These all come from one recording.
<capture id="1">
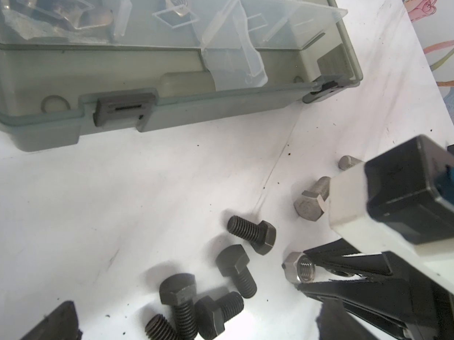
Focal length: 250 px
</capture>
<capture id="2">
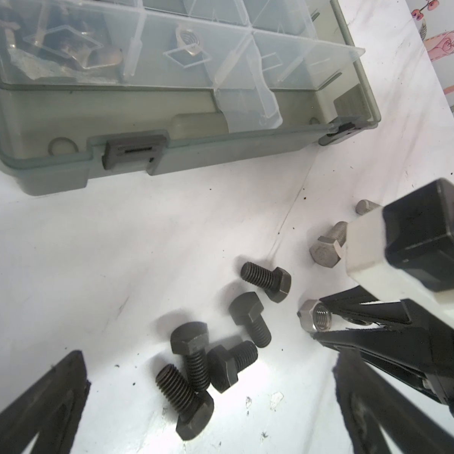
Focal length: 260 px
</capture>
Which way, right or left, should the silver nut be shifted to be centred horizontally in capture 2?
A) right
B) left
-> B) left
